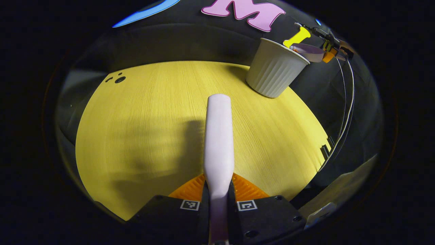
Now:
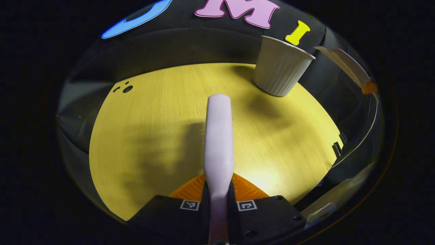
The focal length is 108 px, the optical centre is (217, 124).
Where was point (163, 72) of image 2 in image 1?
[157, 67]
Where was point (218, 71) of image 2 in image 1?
[212, 69]
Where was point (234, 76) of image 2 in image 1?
[228, 76]
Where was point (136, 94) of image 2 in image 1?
[129, 85]
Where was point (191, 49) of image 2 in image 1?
[190, 46]
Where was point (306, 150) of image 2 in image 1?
[296, 150]
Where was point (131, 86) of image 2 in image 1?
[124, 77]
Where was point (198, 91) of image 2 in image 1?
[192, 87]
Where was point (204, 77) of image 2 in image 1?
[198, 74]
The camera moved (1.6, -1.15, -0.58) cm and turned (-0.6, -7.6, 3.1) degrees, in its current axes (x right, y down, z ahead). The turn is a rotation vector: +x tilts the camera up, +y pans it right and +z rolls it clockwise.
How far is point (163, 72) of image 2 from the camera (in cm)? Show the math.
Same point in image 1: (157, 67)
Lens distortion: too large to triangulate
Depth ≈ 37.1 cm
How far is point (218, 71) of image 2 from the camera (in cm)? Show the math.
Same point in image 1: (212, 69)
Lens distortion: too large to triangulate
Depth ≈ 40.6 cm
